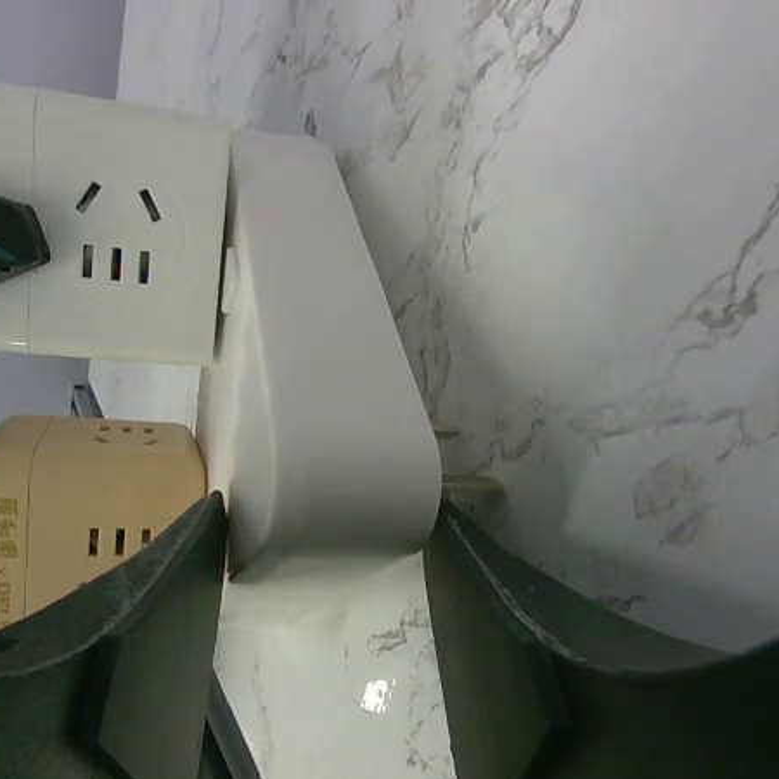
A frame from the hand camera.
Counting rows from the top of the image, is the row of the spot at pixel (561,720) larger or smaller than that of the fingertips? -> The row number is larger for the spot at pixel (561,720).
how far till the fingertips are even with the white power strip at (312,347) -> The white power strip at (312,347) is 13mm ahead.
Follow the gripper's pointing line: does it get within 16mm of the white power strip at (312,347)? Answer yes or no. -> No.
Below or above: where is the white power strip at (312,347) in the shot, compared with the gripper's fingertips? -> The white power strip at (312,347) appears above the gripper's fingertips in the shot.
